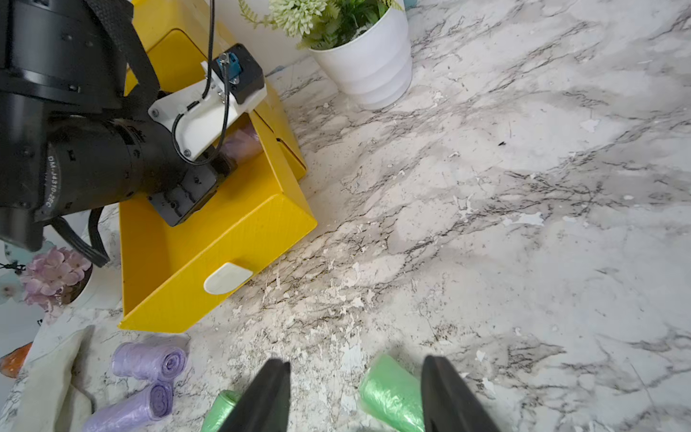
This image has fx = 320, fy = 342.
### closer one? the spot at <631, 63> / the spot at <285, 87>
the spot at <631, 63>

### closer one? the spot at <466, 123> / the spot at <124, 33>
the spot at <124, 33>

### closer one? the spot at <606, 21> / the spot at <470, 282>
the spot at <470, 282>

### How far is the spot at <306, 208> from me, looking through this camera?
around 30.4 cm

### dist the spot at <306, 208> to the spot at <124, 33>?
around 17.9 cm

